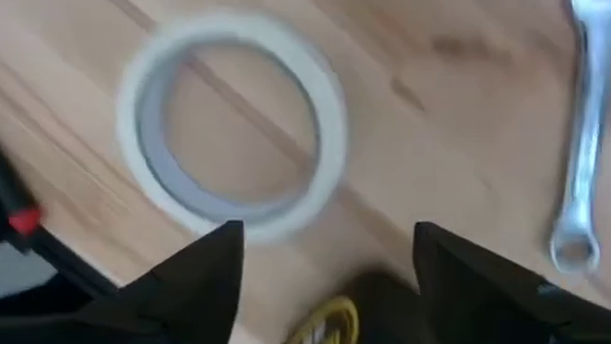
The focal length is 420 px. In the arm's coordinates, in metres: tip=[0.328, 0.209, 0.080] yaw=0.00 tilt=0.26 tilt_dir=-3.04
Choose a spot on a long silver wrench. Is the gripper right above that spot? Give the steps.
Long silver wrench: pixel (594, 109)
Where the gripper would land: (362, 139)
Error right in the image ≈ 0.085 m
Error up in the image ≈ 0.019 m
Image right, in the arm's axes = (cos(yaw), sin(yaw)) = (cos(0.00), sin(0.00)) = (1.000, 0.000)
Image up, in the arm's axes = (-sin(yaw), cos(yaw)) = (0.000, 1.000)
Move = error right × image right + error up × image up = 0.085 × (1.000, 0.000) + 0.019 × (0.000, 1.000) = (0.085, 0.019) m
Target = tip + move = (0.328, 0.209) + (0.085, 0.019) = (0.413, 0.228) m
Distance to move = √(0.085² + 0.019²) = 0.087 m
Lined up (within 0.02 m)? 0.087 ≥ 0.02, so no
